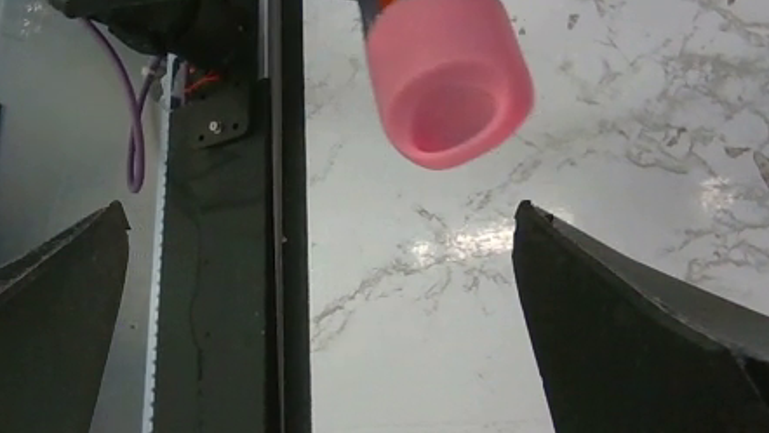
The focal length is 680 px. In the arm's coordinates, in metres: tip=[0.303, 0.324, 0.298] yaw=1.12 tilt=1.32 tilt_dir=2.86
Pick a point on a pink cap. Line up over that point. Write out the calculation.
Pink cap: pixel (448, 70)
Spot straight below the gripper: (607, 340)
Gap right in the picture: about 0.022 m (measured in the arm's xy plane; from this camera angle, the point appears left of the landing spot)
Gap up in the picture: about 0.044 m
Picture right, in the arm's axes = (cos(yaw), sin(yaw)) = (cos(1.12), sin(1.12)) = (0.436, 0.900)
Picture up, in the arm's axes = (-sin(yaw), cos(yaw)) = (-0.900, 0.436)
Move = gap right * picture right + gap up * picture up = 0.022 * (0.436, 0.900) + 0.044 * (-0.900, 0.436) = (-0.030, 0.039) m
Target = tip + move = (0.303, 0.324) + (-0.030, 0.039) = (0.273, 0.363) m
Length of the move = sqrt((-0.030)^2 + 0.039^2) = 0.049 m
Lined up to begin with (within 0.02 m)? 0.049 >= 0.02, so no
